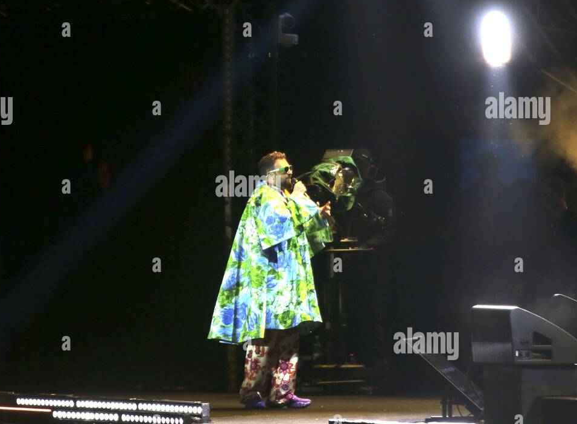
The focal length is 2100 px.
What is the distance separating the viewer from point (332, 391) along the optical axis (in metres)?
16.7

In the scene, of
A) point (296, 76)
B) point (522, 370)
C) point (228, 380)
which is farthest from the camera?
point (296, 76)

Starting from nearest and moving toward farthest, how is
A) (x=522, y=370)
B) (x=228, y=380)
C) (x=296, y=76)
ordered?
(x=522, y=370) < (x=228, y=380) < (x=296, y=76)

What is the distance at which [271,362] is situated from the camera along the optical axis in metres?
14.2

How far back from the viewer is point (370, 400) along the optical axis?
1547 cm

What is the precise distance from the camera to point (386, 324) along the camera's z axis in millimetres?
18581

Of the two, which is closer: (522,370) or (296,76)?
(522,370)

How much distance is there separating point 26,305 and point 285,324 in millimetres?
4485

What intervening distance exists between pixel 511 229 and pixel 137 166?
140 inches

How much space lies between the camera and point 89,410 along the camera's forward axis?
11.4m

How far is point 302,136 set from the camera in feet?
68.7

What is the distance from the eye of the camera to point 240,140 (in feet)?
54.7

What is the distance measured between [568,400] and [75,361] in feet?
22.5

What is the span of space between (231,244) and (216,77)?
1437 mm

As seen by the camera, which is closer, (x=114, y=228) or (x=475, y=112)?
(x=114, y=228)

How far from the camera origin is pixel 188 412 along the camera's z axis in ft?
35.6

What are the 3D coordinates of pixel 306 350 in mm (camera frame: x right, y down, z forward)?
(159, 1194, 18145)

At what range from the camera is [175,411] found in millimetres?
10880

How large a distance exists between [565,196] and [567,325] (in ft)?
21.2

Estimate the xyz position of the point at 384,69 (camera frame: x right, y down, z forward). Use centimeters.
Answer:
(102, -151, 2235)

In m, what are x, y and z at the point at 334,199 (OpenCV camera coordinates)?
(0.36, -0.10, 16.57)

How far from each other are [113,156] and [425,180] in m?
5.81

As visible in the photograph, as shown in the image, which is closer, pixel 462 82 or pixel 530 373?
pixel 530 373
